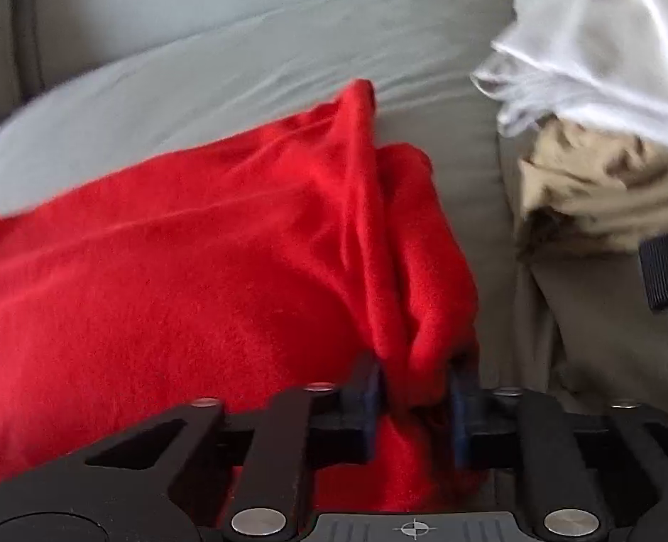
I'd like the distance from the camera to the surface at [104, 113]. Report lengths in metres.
around 0.507 m
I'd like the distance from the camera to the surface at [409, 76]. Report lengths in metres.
around 0.359 m
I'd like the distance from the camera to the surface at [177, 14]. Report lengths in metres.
around 0.688 m
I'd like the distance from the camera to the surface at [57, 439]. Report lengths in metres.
around 0.161 m
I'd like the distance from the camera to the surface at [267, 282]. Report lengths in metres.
around 0.190 m
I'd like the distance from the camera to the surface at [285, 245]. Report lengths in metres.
around 0.204 m
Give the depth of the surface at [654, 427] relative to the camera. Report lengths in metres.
around 0.076 m
